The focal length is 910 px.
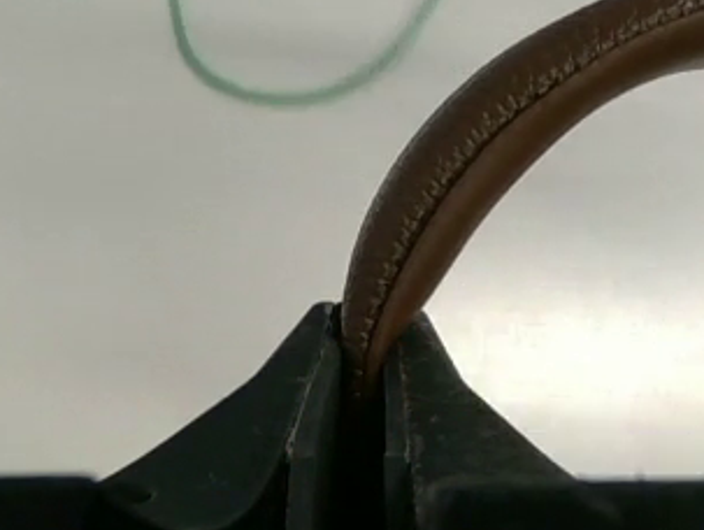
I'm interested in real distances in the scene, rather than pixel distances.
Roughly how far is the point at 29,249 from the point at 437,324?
0.555ft

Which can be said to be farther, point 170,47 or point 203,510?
point 170,47

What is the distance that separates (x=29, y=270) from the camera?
0.374m

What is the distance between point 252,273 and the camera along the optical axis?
37.7cm

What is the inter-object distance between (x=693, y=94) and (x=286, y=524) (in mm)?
388

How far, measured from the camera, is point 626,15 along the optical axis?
0.419ft

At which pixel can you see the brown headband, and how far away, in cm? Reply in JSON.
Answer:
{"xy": [584, 73], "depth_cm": 12.5}

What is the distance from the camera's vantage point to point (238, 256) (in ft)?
1.244

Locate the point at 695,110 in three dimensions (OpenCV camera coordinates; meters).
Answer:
(0.159, -0.071, 0.407)

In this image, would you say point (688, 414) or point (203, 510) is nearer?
point (203, 510)

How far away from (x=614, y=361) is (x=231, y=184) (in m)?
0.176

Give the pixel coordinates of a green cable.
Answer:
(368, 75)

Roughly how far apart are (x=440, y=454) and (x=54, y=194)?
1.083ft

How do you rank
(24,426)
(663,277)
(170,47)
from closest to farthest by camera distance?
1. (24,426)
2. (663,277)
3. (170,47)

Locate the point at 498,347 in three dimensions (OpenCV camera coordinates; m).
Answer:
(0.060, 0.033, 0.370)

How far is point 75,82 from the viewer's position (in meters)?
0.401

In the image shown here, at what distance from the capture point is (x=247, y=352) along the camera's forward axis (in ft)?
1.204

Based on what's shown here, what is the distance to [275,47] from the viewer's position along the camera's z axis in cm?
40.9

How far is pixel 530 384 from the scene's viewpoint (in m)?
0.366
